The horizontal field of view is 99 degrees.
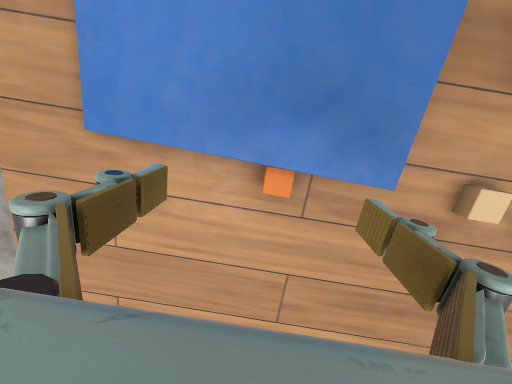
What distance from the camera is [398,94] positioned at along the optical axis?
0.26m

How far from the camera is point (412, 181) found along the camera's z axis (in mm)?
358

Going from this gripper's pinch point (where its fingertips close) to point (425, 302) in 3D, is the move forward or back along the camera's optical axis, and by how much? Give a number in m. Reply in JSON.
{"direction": "back", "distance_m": 0.082}

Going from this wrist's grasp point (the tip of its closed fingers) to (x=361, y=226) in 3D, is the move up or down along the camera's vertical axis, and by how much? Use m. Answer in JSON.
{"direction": "down", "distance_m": 0.025}

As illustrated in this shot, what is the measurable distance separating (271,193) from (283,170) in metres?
0.04

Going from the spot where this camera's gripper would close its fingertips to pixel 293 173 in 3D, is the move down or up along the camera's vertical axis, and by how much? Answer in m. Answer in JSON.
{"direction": "up", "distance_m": 0.033}

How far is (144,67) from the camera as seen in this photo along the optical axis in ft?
0.97

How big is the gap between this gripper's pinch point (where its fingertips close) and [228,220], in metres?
0.21

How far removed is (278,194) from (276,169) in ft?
0.12

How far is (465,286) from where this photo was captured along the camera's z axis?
0.09 m

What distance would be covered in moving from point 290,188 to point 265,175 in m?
0.04

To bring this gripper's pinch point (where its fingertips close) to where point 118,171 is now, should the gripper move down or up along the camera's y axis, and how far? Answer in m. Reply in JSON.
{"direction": "up", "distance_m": 0.020}

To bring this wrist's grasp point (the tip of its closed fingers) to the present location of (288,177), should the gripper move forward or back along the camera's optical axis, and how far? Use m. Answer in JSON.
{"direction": "forward", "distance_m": 0.121}

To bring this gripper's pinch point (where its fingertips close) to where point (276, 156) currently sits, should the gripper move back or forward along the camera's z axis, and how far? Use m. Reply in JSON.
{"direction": "forward", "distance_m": 0.101}

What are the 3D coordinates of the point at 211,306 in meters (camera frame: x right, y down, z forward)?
(-0.091, 0.235, 0.452)

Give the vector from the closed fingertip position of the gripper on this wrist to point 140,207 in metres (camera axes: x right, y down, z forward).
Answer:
(-0.092, 0.006, -0.039)

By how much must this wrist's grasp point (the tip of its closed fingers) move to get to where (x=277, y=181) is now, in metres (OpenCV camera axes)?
(0.024, -0.021, 0.124)

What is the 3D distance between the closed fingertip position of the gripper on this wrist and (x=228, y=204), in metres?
0.19

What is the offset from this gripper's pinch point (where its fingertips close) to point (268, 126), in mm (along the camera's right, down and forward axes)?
(9, -92, 91)

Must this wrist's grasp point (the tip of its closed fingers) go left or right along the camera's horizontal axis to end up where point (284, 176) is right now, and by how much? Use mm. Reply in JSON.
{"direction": "right", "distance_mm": 34}
